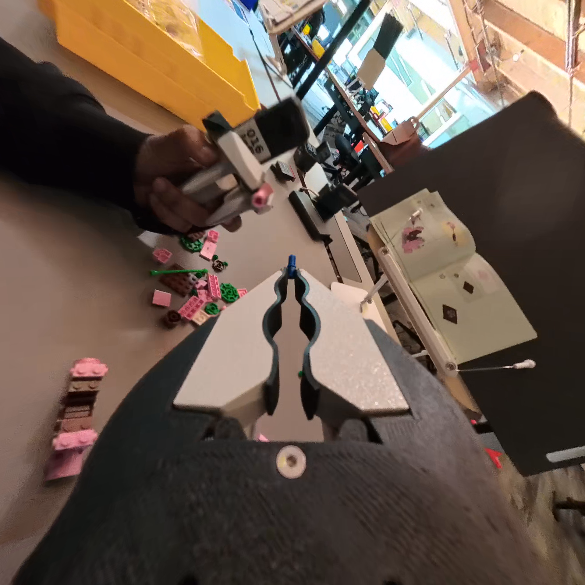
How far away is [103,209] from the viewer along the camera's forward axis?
10.57 inches

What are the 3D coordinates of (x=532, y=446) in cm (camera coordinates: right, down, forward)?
(28.1, 18.1, 28.8)

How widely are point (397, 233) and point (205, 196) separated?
31.0 centimetres

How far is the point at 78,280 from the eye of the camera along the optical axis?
22.1 centimetres

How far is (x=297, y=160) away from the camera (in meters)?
0.723

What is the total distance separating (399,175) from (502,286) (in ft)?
0.795

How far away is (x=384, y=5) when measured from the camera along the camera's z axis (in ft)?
15.175

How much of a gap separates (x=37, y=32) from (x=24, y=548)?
1.846 ft

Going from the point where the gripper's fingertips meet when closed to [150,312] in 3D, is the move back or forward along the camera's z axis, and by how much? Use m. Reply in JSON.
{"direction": "forward", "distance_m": 0.096}

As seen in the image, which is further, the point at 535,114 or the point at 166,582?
the point at 535,114

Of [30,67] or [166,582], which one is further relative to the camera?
[30,67]

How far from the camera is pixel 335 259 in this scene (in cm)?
59.1

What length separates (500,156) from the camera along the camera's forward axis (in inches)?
14.81

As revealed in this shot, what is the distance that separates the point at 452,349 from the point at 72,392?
40.9cm

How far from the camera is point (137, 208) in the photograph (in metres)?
0.250

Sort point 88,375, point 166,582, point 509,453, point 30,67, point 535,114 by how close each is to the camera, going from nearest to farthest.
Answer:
point 166,582
point 88,375
point 30,67
point 509,453
point 535,114

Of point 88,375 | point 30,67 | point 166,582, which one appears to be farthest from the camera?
point 30,67

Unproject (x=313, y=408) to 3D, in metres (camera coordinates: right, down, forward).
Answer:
(0.006, 0.036, 0.077)

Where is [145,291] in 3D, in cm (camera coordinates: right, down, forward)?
(-15.3, -0.1, 25.6)

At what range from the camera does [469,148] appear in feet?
1.308

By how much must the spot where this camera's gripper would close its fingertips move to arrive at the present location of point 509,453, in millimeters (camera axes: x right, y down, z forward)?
(260, 208, 142)

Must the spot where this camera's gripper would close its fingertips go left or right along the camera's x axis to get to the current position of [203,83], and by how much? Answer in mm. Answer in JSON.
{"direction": "left", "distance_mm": 148}

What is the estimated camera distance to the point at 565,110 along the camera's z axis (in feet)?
12.782

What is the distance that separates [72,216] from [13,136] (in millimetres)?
68

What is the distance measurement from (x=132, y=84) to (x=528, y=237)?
63.9 centimetres

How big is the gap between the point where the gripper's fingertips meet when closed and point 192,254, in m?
0.213

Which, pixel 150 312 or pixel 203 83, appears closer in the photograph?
pixel 150 312
